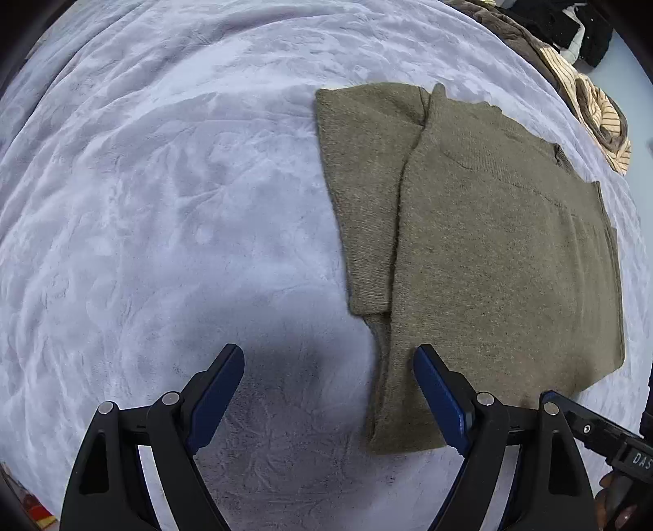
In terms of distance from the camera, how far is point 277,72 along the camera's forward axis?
0.528 ft

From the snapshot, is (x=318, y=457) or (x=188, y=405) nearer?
(x=188, y=405)

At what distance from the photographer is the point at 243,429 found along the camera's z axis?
0.393 ft

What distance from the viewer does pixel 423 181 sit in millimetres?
152

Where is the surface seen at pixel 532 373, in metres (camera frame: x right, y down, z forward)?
(0.161, 0.075, 0.139)

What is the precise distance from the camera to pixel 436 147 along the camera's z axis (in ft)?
0.52

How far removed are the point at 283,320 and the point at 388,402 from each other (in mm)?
75

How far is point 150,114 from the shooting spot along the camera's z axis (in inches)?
5.46

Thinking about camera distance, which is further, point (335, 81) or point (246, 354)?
point (335, 81)

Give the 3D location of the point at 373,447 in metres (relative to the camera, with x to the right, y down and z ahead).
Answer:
(0.027, 0.098, 0.121)

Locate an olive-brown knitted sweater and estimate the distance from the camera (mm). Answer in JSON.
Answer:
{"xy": [490, 245], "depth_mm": 151}

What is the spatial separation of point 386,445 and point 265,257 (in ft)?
0.43

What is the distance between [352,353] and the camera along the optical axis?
13.9 centimetres

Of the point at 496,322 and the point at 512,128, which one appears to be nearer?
the point at 496,322

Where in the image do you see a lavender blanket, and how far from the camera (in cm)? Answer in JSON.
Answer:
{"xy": [163, 204], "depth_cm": 13.7}

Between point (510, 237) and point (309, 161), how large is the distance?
15.9 centimetres

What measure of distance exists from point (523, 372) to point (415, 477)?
11.1cm

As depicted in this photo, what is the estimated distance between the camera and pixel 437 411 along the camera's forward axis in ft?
0.28

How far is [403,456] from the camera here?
0.13 metres
